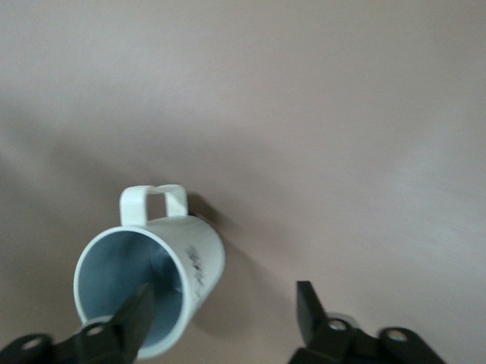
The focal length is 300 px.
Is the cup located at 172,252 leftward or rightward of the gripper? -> left
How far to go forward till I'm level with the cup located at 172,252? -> 1.0 cm
